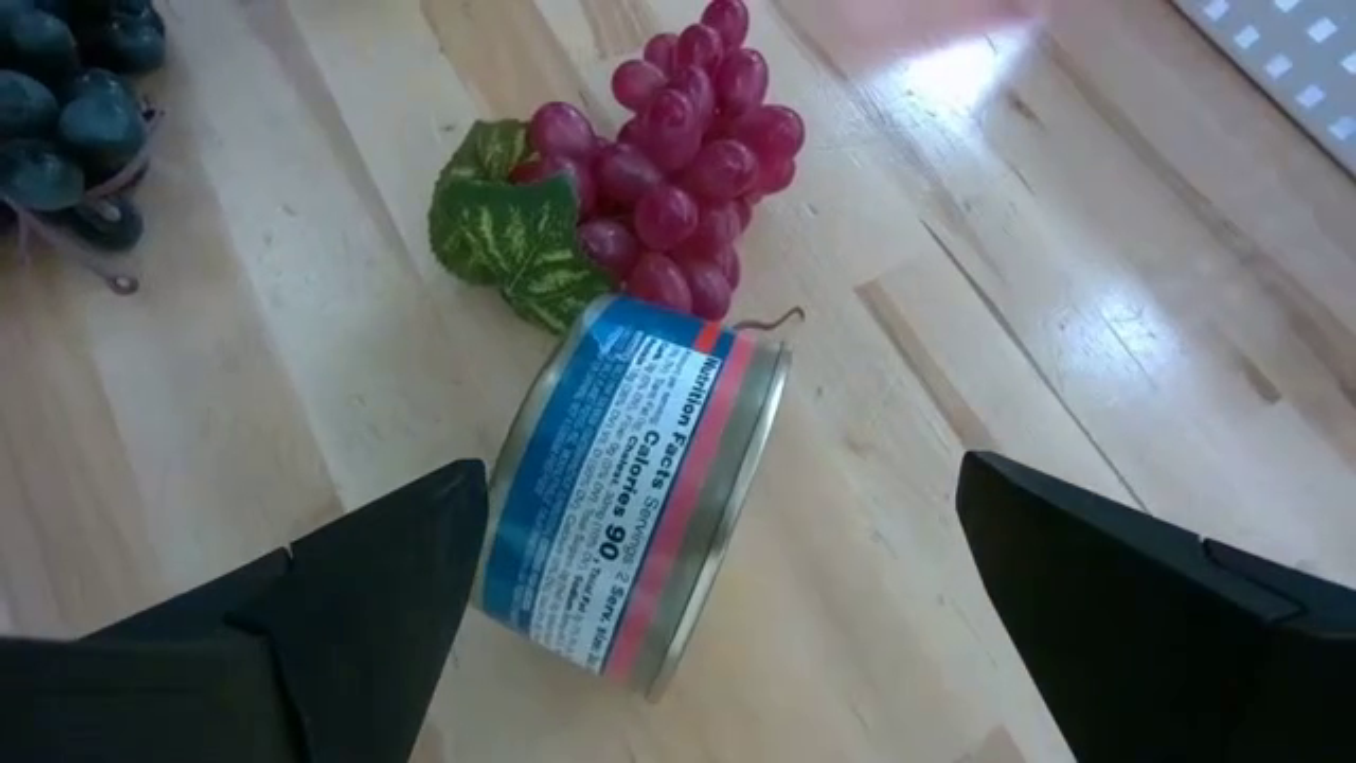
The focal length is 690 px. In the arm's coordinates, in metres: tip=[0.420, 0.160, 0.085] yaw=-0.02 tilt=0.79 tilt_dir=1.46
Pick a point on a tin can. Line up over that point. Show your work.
Tin can: at (632, 522)
Where the gripper would land: (727, 512)
Error right in the picture ≈ -0.017 m
Error up in the picture ≈ -0.001 m
Picture right, in the arm's axes = (cos(yaw), sin(yaw)) = (cos(-0.02), sin(-0.02)) = (1.000, -0.020)
Picture up, in the arm's axes = (-sin(yaw), cos(yaw)) = (0.020, 1.000)
Move = error right · picture right + error up · picture up = -0.017 · (1.000, -0.020) + (-0.001) · (0.020, 1.000) = (-0.017, -0.001) m
New position = tip + move = (0.420, 0.160) + (-0.017, -0.001) = (0.403, 0.159) m
Length of the move = √((-0.017)² + (-0.001)²) = 0.017 m
Lined up before moving (within 0.02 m)? 0.017 < 0.02, so yes
